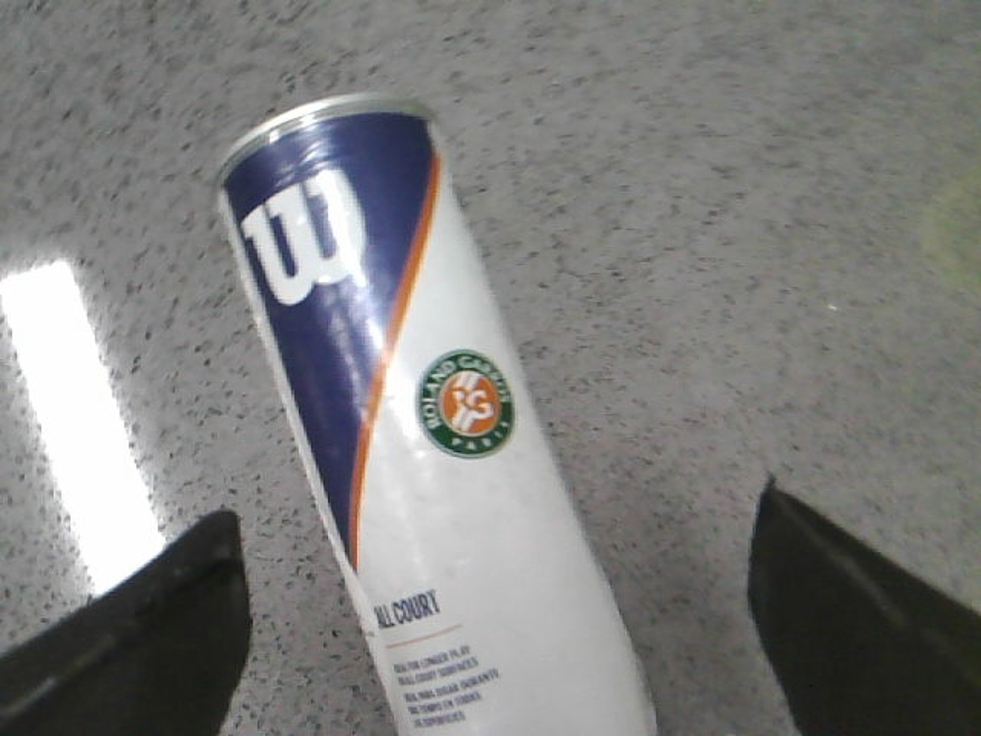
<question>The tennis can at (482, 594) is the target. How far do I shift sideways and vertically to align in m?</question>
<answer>Left by 0.004 m / down by 0.054 m</answer>
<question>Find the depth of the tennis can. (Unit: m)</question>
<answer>Roughly 0.191 m</answer>
